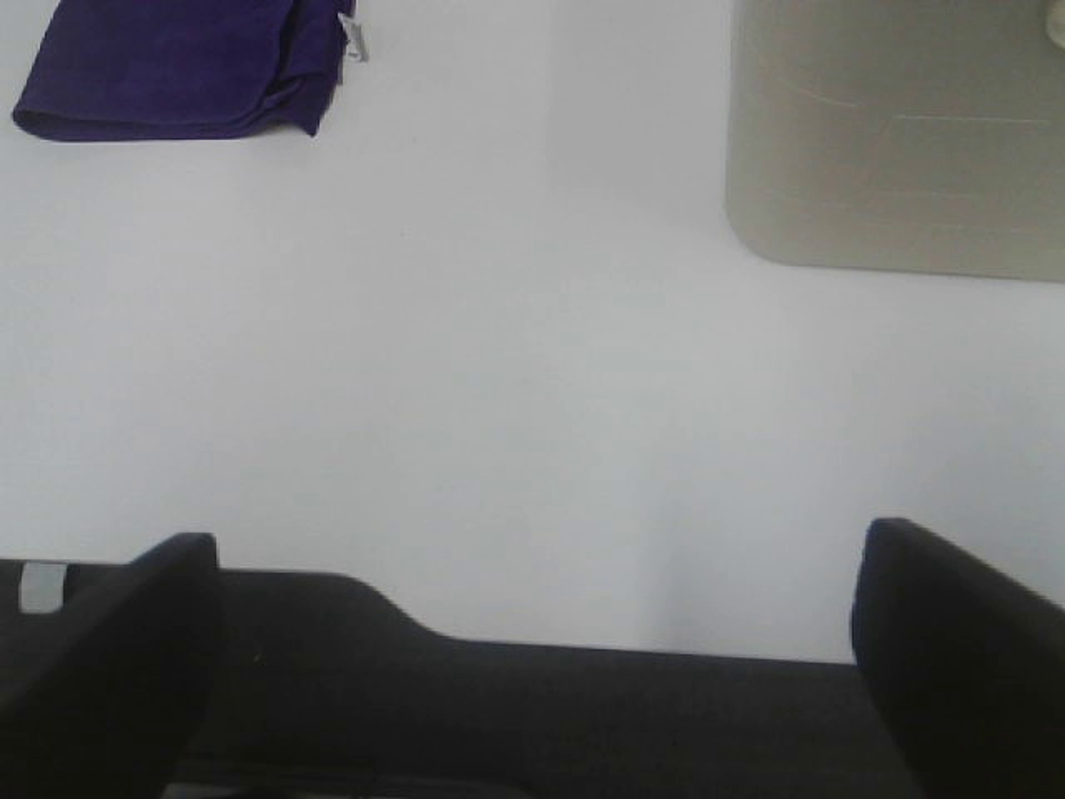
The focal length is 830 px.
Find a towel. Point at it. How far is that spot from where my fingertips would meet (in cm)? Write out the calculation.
Where the fingertips would meet: pixel (534, 587), depth ≈ 12.0 cm
Towel: pixel (123, 70), depth ≈ 44.7 cm
Forward = object depth − fingertip depth = 44.7 − 12.0 = 32.7 cm
Right of the fingertips ≈ -21.8 cm
Down from the fingertips ≈ -19.1 cm
Total distance = √(forward² + right² + down²) = √(32.7² + (-21.8)² + (-19.1)²) = 43.7 cm
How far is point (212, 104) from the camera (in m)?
0.44
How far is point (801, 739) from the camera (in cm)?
33.3
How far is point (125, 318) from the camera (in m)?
0.41
